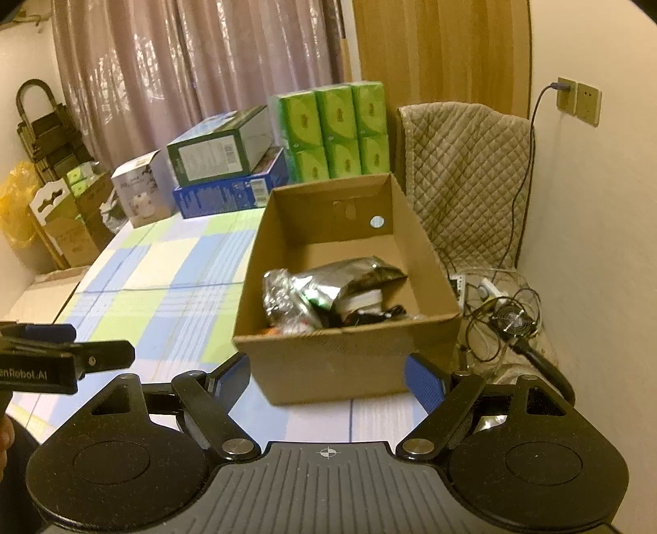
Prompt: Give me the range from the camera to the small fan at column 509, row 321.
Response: 728 millimeters.

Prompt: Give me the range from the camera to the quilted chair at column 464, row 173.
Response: 764 millimeters.

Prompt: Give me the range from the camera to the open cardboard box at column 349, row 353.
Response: 285 millimeters.

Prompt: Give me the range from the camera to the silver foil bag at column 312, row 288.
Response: 384 millimeters.

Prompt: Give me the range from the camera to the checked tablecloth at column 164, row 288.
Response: 572 millimeters.

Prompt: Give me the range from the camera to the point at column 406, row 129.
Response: 695 millimeters.

